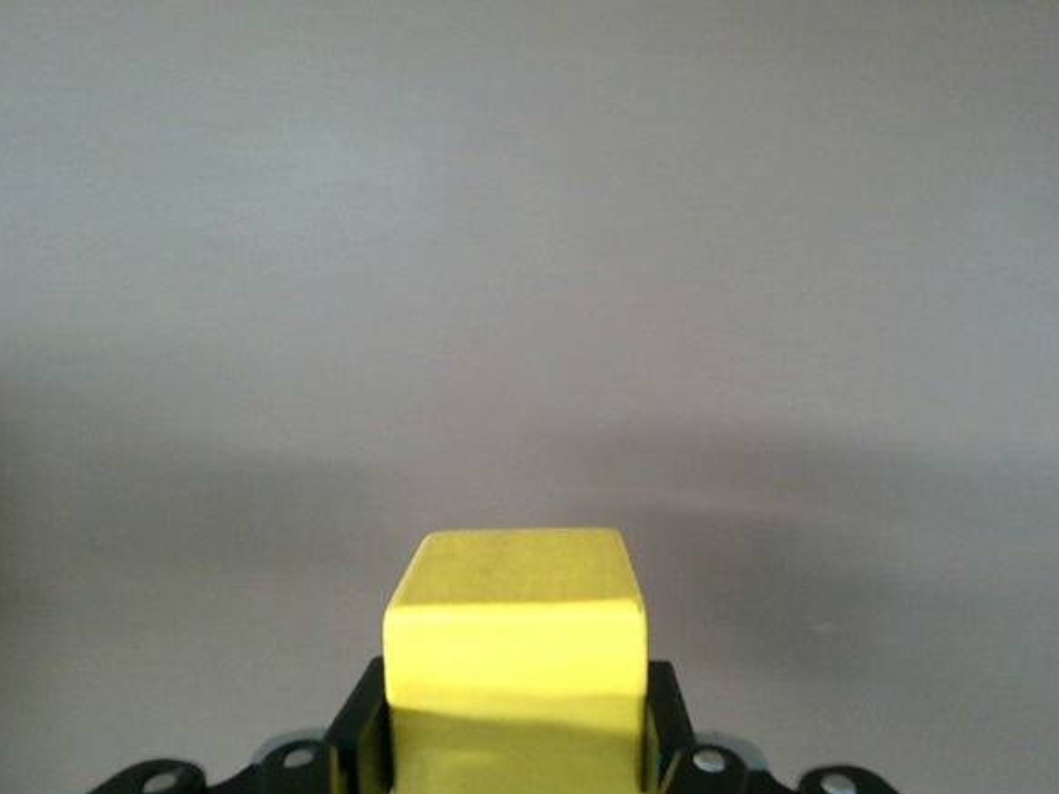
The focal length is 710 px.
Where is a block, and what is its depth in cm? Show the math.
Location: (513, 686)
Endpoints: (384, 687), (645, 678)
Apparent size = √((645 - 384)² + (687 - 678)²) = 261 px
Physical size ≈ 4.9 cm
Distance = focal length · physical size / apparent size = 710 · 4.9 / 261 = 13.3 cm
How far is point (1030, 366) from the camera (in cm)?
32.8
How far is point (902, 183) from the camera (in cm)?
31.7
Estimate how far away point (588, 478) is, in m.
0.346
